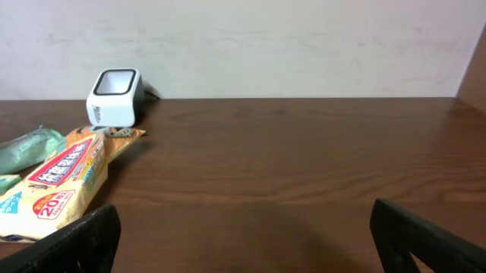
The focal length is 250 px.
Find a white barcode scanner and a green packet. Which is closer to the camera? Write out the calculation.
White barcode scanner: at (117, 95), depth ~ 46.6 cm
Green packet: at (24, 152), depth ~ 37.0 cm
Compare the depths: 37.0 < 46.6
Closer to the camera: green packet
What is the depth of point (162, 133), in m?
0.467
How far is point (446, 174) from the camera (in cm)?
35.9
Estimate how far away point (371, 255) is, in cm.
25.3
